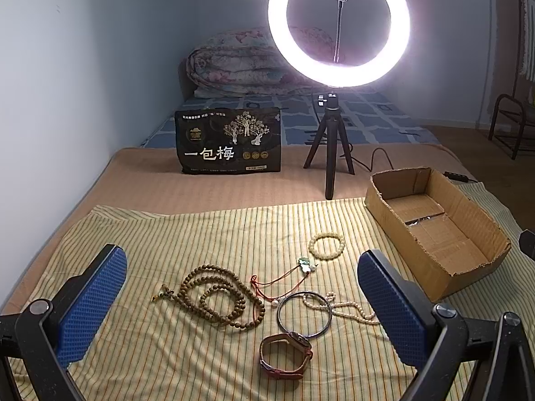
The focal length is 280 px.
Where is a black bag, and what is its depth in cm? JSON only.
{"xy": [214, 140], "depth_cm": 62.2}
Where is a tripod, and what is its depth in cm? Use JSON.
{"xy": [332, 123], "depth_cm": 52.8}
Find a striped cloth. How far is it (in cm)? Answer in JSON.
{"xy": [160, 373], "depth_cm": 25.2}
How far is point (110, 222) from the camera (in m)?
0.495
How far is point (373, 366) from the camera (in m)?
0.233
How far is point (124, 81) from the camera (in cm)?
77.8
